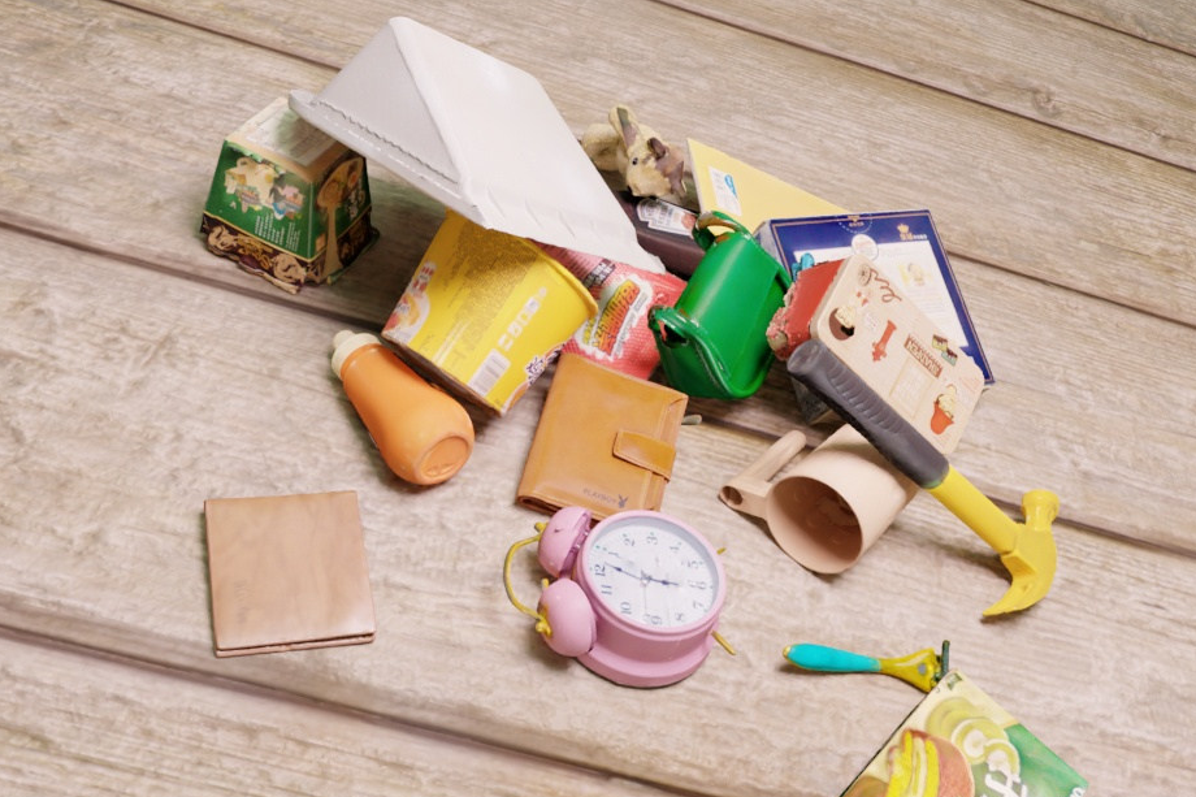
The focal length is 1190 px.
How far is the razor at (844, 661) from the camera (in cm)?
84.4
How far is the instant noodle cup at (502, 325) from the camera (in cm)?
88.2
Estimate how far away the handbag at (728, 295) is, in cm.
96.5
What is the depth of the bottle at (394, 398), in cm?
87.2
